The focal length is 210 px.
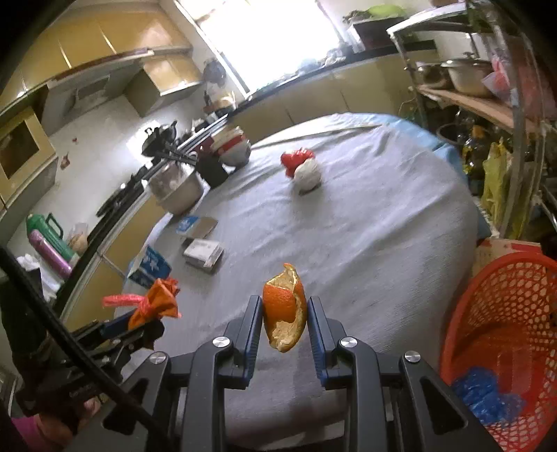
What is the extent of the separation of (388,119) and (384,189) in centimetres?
29.8

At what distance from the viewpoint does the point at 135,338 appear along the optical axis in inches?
5.25

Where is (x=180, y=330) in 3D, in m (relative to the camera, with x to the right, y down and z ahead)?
(-0.142, 0.120, 0.259)

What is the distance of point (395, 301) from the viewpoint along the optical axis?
15.0 centimetres

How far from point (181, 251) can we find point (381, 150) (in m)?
0.44

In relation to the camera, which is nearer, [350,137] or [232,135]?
[350,137]

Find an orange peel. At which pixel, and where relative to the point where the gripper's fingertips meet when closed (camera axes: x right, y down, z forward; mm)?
(284, 308), offset (0, -2, -17)

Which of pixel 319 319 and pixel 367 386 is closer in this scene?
pixel 367 386

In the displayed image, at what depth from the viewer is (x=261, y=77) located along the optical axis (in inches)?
65.44

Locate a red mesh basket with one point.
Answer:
(505,334)

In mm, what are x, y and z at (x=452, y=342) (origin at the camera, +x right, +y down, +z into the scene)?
(129, 74, 109)

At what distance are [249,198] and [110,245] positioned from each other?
0.60m

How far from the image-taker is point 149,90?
3.573 feet

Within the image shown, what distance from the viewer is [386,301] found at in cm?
15.5

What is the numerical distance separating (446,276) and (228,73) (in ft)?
7.79

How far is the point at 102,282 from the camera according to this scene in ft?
1.80

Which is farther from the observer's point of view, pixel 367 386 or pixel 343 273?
pixel 343 273

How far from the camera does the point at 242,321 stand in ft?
0.32

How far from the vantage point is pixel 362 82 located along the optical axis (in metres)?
1.08
